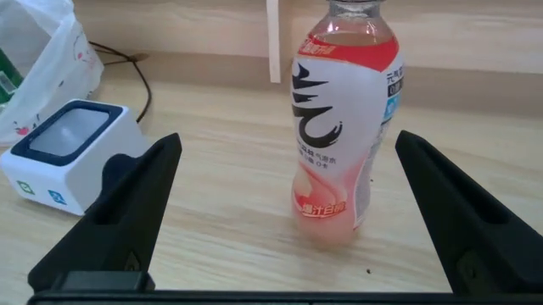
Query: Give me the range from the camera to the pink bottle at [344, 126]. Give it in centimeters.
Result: 15.3
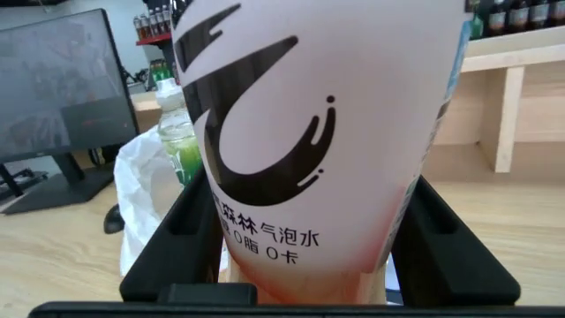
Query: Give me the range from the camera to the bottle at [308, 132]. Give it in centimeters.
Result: 5.7
